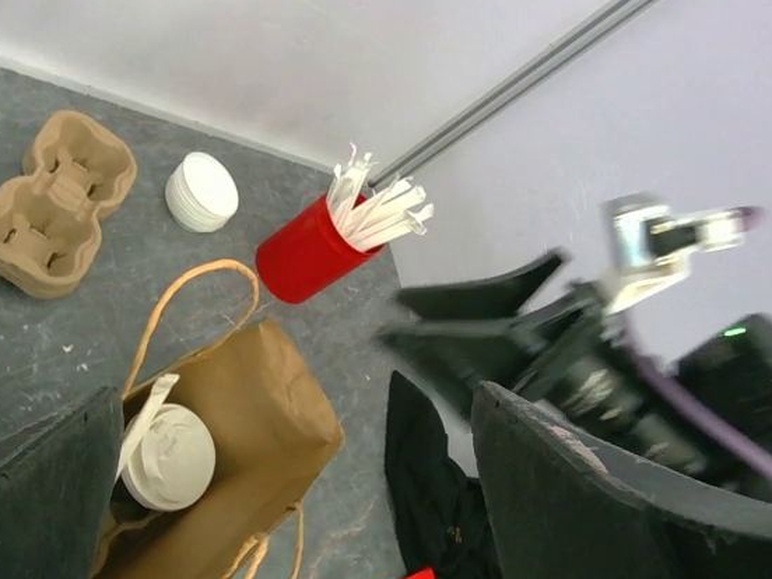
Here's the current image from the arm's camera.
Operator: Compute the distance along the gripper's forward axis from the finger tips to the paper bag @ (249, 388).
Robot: 19.0 centimeters
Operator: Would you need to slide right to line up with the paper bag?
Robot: No
